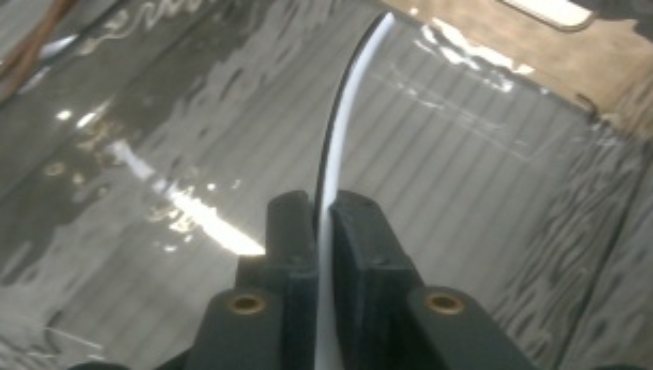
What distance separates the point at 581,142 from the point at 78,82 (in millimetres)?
237

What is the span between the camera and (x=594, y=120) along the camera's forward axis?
0.843 ft

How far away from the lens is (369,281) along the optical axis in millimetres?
75

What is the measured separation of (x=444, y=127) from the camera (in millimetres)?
246

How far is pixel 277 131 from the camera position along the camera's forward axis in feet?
0.77

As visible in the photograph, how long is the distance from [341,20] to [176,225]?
15.1 centimetres

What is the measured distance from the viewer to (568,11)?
0.770 ft

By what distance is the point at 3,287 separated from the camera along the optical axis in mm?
146

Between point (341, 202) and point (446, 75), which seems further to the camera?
point (446, 75)

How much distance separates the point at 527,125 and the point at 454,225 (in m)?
0.07

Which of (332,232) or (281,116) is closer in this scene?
(332,232)

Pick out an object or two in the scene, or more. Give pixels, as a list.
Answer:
- white spoon (350,99)

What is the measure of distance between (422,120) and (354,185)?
52 millimetres

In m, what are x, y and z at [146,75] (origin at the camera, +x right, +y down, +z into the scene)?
(-0.074, -0.045, 0.186)

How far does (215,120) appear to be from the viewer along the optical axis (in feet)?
0.73

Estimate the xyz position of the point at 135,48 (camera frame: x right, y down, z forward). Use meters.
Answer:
(-0.075, -0.054, 0.177)

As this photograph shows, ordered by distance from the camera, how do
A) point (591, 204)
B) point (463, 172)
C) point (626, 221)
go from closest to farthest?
point (626, 221) < point (591, 204) < point (463, 172)

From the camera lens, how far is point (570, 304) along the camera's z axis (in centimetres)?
14.5
